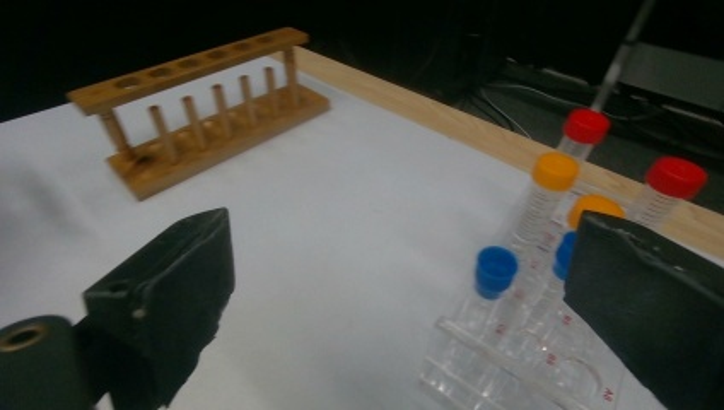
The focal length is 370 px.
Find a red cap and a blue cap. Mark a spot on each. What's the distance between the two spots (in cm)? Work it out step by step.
Red cap: pixel (675, 175), depth ≈ 17.6 cm
Blue cap: pixel (496, 269), depth ≈ 15.8 cm
Offset across the image ≈ 10.2 cm
Depth offset = 17.6 - 15.8 = 1.8 cm
Straight-line distance = √(offset across the image² + depth offset²) = √(10.2² + 1.8²) = 10.4 cm
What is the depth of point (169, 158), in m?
0.352
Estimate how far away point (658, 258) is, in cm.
6.7
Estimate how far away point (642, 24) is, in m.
1.252
